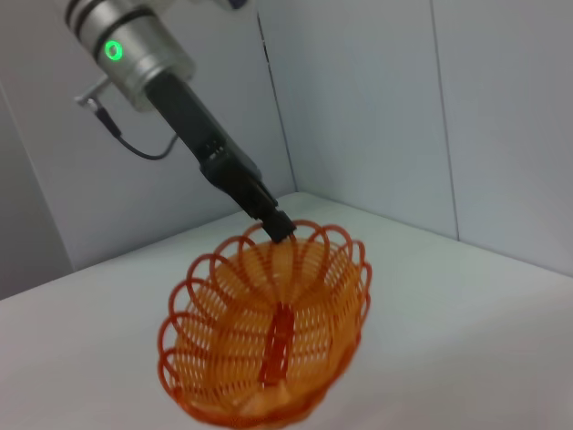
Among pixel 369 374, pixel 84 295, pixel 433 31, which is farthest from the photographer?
pixel 84 295

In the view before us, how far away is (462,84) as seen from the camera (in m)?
0.576

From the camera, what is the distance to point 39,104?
0.818 meters

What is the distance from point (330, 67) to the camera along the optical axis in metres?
0.801

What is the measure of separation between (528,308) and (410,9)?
339mm

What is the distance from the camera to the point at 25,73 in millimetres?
801

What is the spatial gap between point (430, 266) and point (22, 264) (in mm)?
699

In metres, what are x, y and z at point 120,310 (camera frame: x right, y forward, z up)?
(-0.211, 0.710, -0.122)

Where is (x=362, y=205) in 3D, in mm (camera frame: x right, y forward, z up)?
(117, 854, 15)

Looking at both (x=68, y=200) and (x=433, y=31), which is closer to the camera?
(x=433, y=31)

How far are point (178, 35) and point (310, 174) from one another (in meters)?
0.318

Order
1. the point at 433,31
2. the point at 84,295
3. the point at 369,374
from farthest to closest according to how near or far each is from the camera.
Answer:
the point at 84,295, the point at 433,31, the point at 369,374

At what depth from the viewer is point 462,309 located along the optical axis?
53.0 cm

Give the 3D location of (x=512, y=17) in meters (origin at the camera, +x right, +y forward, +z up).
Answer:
(0.201, 0.494, 0.176)

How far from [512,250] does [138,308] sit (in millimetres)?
452

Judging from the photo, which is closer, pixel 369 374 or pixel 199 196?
pixel 369 374

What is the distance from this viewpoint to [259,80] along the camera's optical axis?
97.5 cm

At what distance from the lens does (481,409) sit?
1.317 feet

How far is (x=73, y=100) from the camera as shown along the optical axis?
83.8cm

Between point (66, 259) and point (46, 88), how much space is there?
0.294 metres

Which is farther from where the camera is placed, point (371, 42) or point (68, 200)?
point (68, 200)

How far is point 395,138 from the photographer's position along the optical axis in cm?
71.4

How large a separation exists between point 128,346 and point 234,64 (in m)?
0.530
